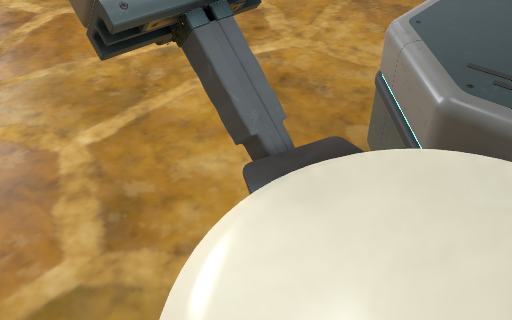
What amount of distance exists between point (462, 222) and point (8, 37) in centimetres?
140.2

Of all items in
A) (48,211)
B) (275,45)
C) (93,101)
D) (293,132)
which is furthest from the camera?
(275,45)

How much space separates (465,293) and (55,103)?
1002 millimetres

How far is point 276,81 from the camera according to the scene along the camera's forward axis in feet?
3.445

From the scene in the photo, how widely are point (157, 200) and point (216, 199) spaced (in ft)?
0.325

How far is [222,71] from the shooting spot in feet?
0.899

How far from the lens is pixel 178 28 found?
282mm

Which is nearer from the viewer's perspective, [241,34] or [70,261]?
[241,34]

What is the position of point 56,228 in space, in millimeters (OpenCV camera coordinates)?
(-314, 108, 703)

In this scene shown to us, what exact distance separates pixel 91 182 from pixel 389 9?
1053mm

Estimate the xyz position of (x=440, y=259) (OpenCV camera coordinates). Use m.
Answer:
(0.068, 0.037, 0.164)

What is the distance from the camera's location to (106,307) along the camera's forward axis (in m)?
0.592

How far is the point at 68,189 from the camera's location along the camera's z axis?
773 mm

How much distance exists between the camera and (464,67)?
21.50 inches

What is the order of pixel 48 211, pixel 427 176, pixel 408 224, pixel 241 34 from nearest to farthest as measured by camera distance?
pixel 408 224
pixel 427 176
pixel 241 34
pixel 48 211

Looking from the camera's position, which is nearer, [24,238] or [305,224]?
[305,224]

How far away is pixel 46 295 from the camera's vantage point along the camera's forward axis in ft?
1.996

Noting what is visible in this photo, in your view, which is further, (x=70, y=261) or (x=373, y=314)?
(x=70, y=261)

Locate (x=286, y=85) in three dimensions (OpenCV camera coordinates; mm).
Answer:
(71, -173, 1035)

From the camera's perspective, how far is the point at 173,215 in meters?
0.720

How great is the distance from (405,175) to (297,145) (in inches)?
25.42

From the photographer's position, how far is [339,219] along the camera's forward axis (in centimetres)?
18.8

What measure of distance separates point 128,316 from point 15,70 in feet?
2.668
